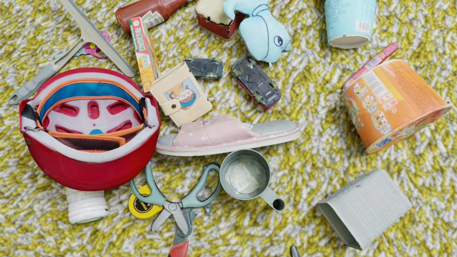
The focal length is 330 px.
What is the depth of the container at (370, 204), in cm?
56.2
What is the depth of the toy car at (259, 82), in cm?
64.4
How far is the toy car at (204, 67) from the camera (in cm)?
66.4
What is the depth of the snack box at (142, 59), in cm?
65.3
